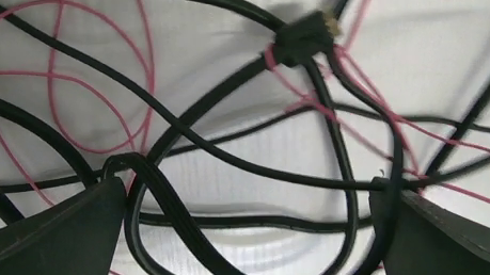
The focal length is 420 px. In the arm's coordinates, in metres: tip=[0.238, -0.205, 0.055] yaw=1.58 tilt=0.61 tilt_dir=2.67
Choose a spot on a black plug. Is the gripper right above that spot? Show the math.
Black plug: pixel (307, 36)
Where the gripper would land: (220, 150)
Error right in the picture ≈ 0.031 m
Error up in the picture ≈ 0.050 m
Picture right, in the arm's axes = (cos(yaw), sin(yaw)) = (cos(1.58), sin(1.58)) = (-0.009, 1.000)
Picture up, in the arm's axes = (-sin(yaw), cos(yaw)) = (-1.000, -0.009)
Move = error right · picture right + error up · picture up = 0.031 · (-0.009, 1.000) + 0.050 · (-1.000, -0.009) = (-0.050, 0.031) m
Target = tip + move = (0.238, -0.205) + (-0.050, 0.031) = (0.188, -0.174) m
Length of the move = √((-0.050)² + 0.031²) = 0.059 m
Lined up (within 0.02 m)? 0.059 ≥ 0.02, so no
